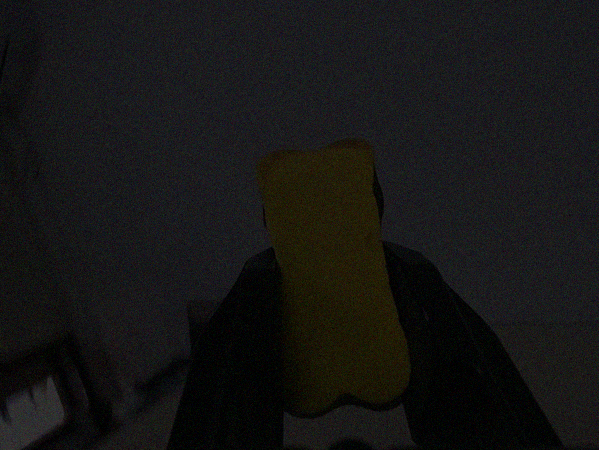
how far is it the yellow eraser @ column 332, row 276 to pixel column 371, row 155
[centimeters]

The 3D distance between the yellow eraser @ column 332, row 276 and pixel column 371, row 155 comes to 3.3 cm.

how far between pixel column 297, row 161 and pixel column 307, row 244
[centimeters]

In the real scene, pixel column 297, row 161 and pixel column 307, row 244 are separated by 2.2 cm, point to point.

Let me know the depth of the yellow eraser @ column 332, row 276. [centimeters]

The yellow eraser @ column 332, row 276 is at a depth of 7.7 cm.

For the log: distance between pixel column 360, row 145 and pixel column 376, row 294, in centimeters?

Measured in 3D, the distance from pixel column 360, row 145 to pixel column 376, row 294 is 3.7 cm.

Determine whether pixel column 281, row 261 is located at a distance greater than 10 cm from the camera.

no

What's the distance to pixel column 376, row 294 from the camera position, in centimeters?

The z-distance from the camera to pixel column 376, row 294 is 7.6 cm.

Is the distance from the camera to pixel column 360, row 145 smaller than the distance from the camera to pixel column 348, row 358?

no

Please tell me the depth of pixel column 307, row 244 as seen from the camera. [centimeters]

Seen from the camera, pixel column 307, row 244 lies at a depth of 8.0 cm.

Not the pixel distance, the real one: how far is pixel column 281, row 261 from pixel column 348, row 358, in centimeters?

The Euclidean distance from pixel column 281, row 261 to pixel column 348, row 358 measures 2.5 cm.

